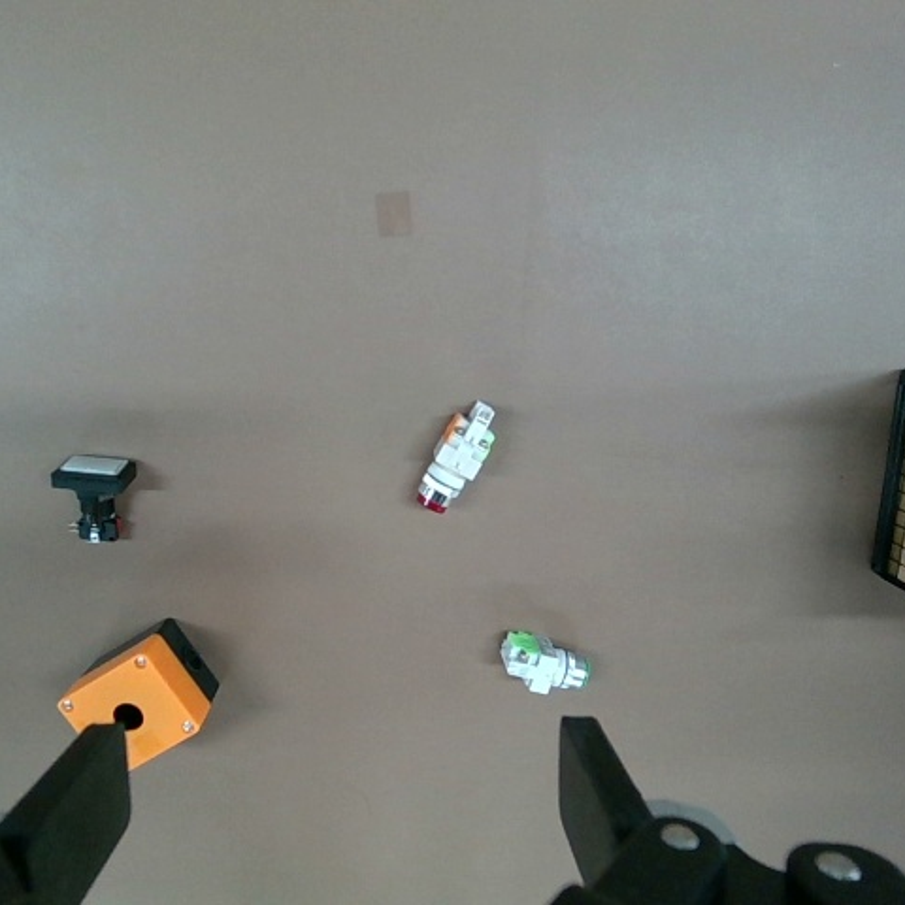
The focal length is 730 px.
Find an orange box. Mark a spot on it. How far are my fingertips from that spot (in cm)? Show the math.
Where the fingertips would meet: pixel (348, 736), depth ≈ 16.4 cm
Orange box: pixel (155, 687), depth ≈ 50.7 cm
Ahead = object depth - fingertip depth = 50.7 - 16.4 = 34.3 cm
Right of the fingertips ≈ -15.6 cm
Down from the fingertips ≈ 9.6 cm
Straight-line distance = √(ahead² + right² + down²) = √(34.3² + (-15.6)² + 9.6²) = 38.9 cm
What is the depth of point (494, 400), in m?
0.528
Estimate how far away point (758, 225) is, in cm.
50.1
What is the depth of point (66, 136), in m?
0.492
